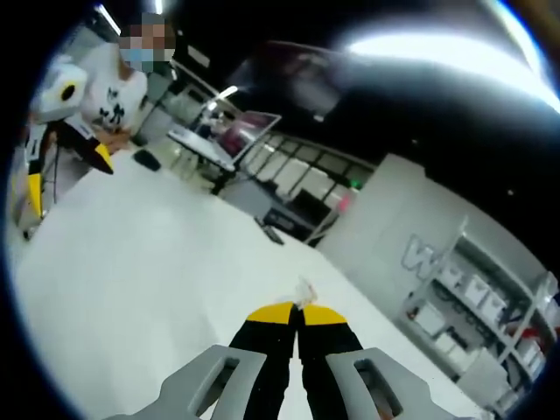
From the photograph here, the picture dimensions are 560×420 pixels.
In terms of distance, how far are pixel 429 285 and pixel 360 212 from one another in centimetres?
155.0

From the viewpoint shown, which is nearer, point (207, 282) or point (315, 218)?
point (207, 282)

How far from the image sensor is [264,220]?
91.22 inches

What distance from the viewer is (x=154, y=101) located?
234.7 centimetres

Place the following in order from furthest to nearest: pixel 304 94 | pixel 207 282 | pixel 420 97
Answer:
pixel 420 97
pixel 304 94
pixel 207 282

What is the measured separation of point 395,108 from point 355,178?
1905mm

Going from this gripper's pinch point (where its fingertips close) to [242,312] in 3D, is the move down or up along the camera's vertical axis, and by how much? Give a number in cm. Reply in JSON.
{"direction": "down", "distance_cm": 9.5}

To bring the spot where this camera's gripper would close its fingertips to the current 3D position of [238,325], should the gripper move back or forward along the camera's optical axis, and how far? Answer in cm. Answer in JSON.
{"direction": "forward", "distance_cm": 9.9}

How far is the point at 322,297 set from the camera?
53.9 centimetres

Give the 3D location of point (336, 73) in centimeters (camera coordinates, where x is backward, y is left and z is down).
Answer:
(-51.8, -16.8, -53.6)

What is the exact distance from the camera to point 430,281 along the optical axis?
1.434 meters

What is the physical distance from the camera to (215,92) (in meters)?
4.016

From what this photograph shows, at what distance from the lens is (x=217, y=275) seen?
29.9 centimetres

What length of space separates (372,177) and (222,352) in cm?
319.8

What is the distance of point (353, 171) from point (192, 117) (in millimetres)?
4507

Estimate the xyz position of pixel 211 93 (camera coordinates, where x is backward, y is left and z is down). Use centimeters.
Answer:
(-396.9, 224.4, -351.3)

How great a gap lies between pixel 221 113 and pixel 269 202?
3.917 meters

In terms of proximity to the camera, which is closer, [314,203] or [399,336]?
[399,336]

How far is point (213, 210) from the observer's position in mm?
548

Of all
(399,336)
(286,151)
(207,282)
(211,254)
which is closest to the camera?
(207,282)

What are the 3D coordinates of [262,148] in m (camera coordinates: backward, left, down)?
(-5.656, 0.915, -2.264)

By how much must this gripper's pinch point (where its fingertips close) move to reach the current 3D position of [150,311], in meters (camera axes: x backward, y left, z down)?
(-0.014, 0.167, 0.048)

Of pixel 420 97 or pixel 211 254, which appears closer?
pixel 211 254

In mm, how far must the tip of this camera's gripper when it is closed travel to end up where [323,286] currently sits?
557

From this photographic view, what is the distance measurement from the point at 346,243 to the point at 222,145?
2.420 meters

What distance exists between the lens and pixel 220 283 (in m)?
0.287

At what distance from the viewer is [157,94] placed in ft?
7.485
